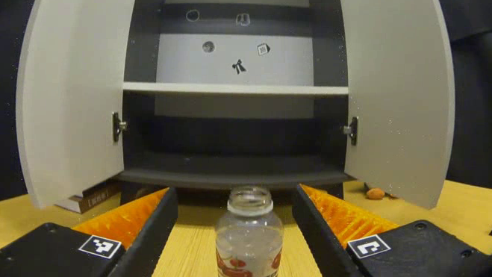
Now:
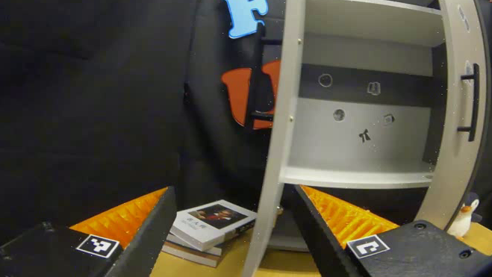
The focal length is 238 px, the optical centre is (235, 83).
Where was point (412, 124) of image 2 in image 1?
[291, 53]
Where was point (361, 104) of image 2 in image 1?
[232, 36]
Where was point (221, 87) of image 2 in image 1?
hidden
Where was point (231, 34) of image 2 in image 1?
hidden
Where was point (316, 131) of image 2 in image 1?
[185, 63]
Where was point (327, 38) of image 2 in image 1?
out of view
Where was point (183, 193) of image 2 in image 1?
hidden
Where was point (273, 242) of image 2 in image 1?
[128, 172]
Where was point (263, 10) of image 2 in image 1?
out of view
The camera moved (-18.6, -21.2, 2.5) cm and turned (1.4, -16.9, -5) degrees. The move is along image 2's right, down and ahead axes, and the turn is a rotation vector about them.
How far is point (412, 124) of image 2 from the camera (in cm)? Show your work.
In image 1: (291, 53)
Lens distortion: too large to triangulate
Depth ≈ 60.2 cm
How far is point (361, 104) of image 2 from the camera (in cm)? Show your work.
In image 1: (232, 36)
Lens distortion: too large to triangulate
Depth ≈ 65.2 cm
